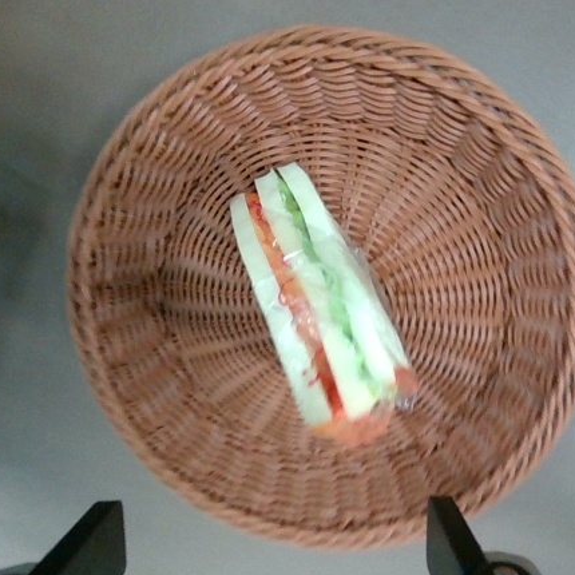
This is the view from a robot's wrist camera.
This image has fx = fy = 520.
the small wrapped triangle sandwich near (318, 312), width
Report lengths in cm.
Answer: about 5.0 cm
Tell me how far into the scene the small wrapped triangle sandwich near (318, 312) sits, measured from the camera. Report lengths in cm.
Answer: about 23.1 cm
